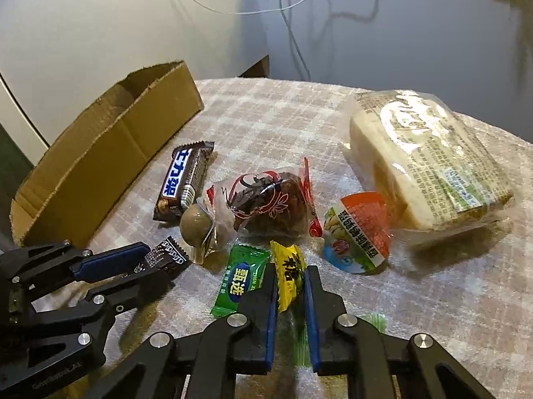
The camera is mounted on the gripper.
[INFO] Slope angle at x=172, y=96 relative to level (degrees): 88
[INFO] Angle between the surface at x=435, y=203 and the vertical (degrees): 85
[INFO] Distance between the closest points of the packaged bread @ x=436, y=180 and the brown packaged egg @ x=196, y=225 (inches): 3.7
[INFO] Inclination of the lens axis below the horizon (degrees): 50
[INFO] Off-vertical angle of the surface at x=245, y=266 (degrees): 85
